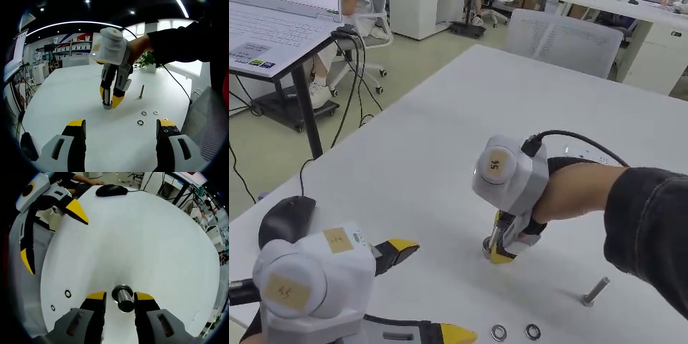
As for the spot at column 162, row 313 and the spot at column 76, row 213, the farther away is the spot at column 76, row 213.
Between the spot at column 148, row 203 and the spot at column 137, row 286, the one closer to the camera is the spot at column 137, row 286.
A straight line from the spot at column 162, row 313 to the spot at column 76, row 213 would be 6.5 in long.
Seen from the camera, the spot at column 130, row 232 lies at a depth of 6.4 in.
By my estimate, the spot at column 157, row 260 is 5.9 in from the camera.
The range from the camera to the spot at column 66, row 269 is 5.6 in.
A straight line from the spot at column 148, row 203 to the spot at column 137, row 286 would be 10.1 in long.
